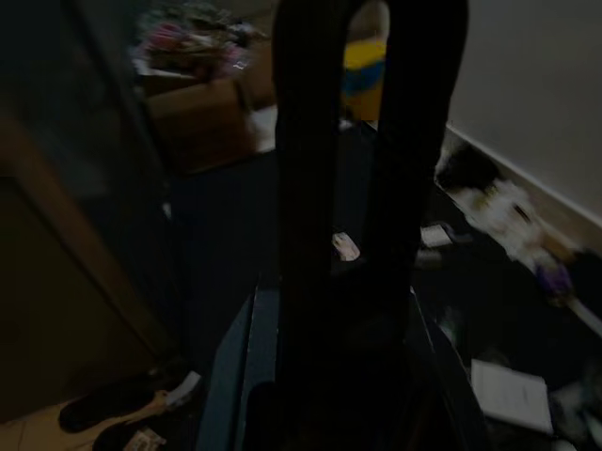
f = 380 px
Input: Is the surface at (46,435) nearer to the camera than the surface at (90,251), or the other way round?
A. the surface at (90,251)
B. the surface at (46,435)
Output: A
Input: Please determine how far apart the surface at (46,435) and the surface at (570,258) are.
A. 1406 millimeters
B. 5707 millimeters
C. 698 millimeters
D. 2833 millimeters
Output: A
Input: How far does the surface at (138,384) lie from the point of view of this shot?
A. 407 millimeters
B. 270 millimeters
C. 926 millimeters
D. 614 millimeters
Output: C
